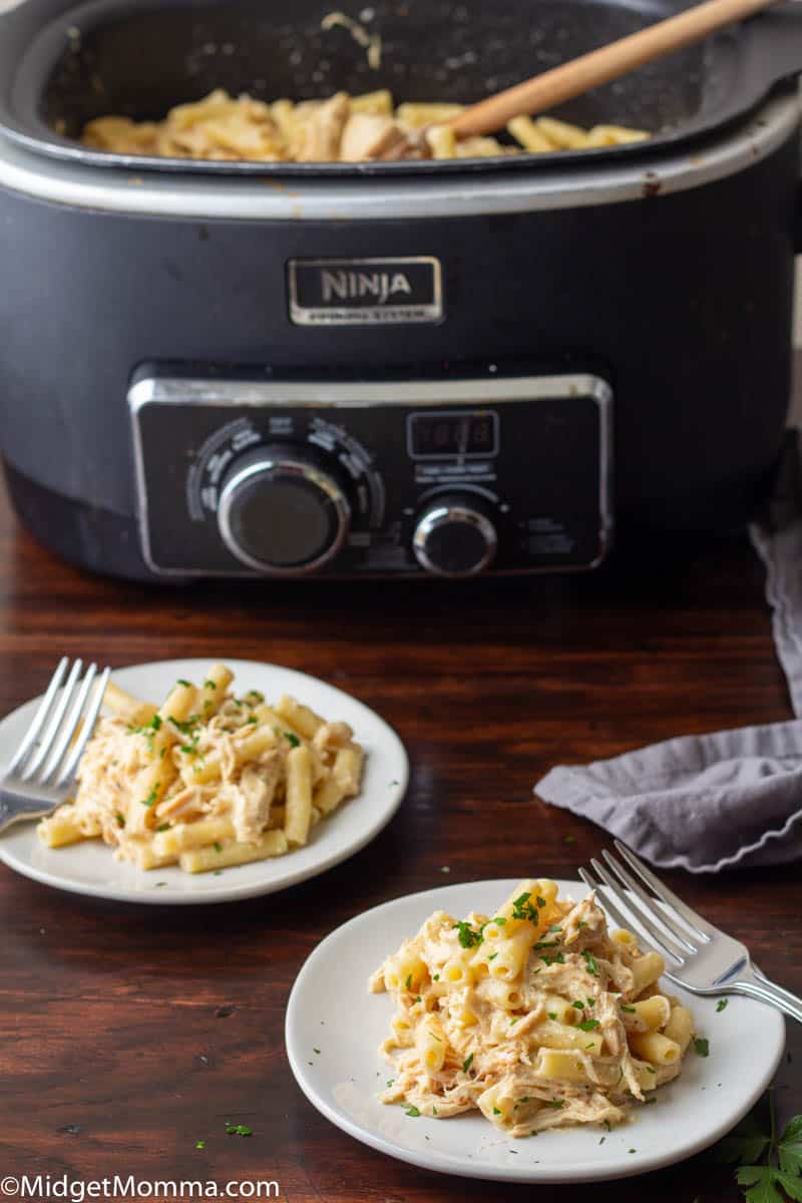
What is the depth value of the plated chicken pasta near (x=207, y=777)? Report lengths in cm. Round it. The camera sees the plated chicken pasta near (x=207, y=777) at a depth of 97 centimetres.
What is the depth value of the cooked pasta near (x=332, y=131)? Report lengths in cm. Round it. The camera sees the cooked pasta near (x=332, y=131) at a depth of 119 centimetres.
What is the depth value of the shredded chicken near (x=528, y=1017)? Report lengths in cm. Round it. The camera sees the shredded chicken near (x=528, y=1017) at a depth of 85 centimetres.
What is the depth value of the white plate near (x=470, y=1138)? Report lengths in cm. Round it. The camera sees the white plate near (x=470, y=1138) at a depth of 84 centimetres.
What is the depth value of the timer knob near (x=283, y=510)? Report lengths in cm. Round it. The camera sees the timer knob near (x=283, y=510) at a depth of 107 centimetres.
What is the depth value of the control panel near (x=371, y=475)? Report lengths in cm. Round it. The camera sees the control panel near (x=371, y=475) at a depth of 109 centimetres.
